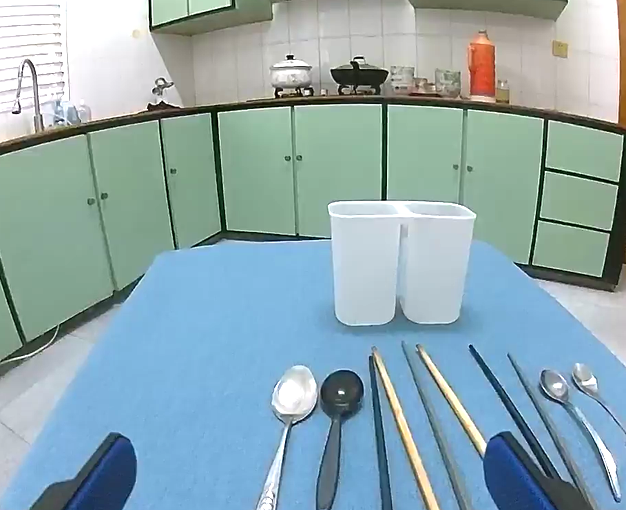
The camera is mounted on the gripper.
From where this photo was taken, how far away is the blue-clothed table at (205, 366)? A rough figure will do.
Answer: 38 centimetres.
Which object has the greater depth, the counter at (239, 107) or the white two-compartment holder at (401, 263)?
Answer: The counter.
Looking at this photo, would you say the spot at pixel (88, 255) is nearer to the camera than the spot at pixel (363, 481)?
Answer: No.
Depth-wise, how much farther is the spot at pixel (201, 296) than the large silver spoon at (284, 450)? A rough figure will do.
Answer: 25 centimetres.
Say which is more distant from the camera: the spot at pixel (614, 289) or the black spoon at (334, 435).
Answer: The spot at pixel (614, 289).
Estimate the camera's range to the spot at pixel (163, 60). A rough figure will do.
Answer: 248 centimetres.
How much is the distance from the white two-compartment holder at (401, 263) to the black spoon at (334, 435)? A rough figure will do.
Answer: 21 centimetres.
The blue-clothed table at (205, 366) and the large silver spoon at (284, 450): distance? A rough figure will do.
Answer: 14 centimetres.
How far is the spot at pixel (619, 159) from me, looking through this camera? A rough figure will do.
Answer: 147 centimetres.
